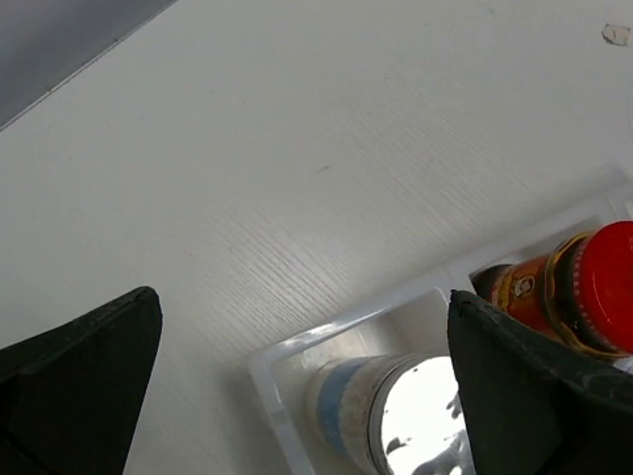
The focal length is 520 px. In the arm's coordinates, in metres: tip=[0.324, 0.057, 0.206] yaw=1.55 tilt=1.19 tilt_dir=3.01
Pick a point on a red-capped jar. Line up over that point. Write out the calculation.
Red-capped jar: pixel (627, 290)
Spot straight below the gripper: (239, 351)
Offset right in the picture ≈ 0.164 m
Offset up in the picture ≈ 0.020 m
Picture right, in the arm's axes = (cos(yaw), sin(yaw)) = (cos(1.55), sin(1.55)) = (0.021, 1.000)
Picture up, in the arm's axes = (-sin(yaw), cos(yaw)) = (-1.000, 0.021)
Move = offset right × picture right + offset up × picture up = 0.164 × (0.021, 1.000) + 0.020 × (-1.000, 0.021) = (-0.017, 0.164) m
Goal = tip + move = (0.324, 0.057) + (-0.017, 0.164) = (0.307, 0.221) m
Distance to move = √((-0.017)² + 0.164²) = 0.165 m
Lined up already (within 0.02 m)? 0.165 ≥ 0.02, so no
